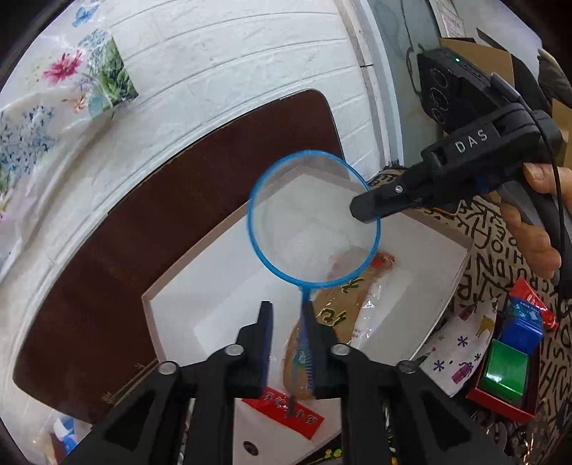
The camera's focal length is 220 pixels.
Input: Between the red packet at <283, 410> and the spot at <172, 322>, what's closest to the camera?
Output: The red packet is in front.
Input: Which sits in front relative to the camera, the spot at <461, 351> or the dark board at <143, 233>?
Output: The nearer one is the spot at <461, 351>.
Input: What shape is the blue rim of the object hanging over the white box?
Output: It is a rounded loop, roughly a circle or oval.
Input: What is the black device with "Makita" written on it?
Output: It looks like a Makita cordless power tool, such as a drill or driver.
Input: What is the direct line distance between the spot at <461, 351> and the dark board at <143, 233> in centimeters?
Output: Approximately 35.5 centimetres.
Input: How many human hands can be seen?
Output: One hand.
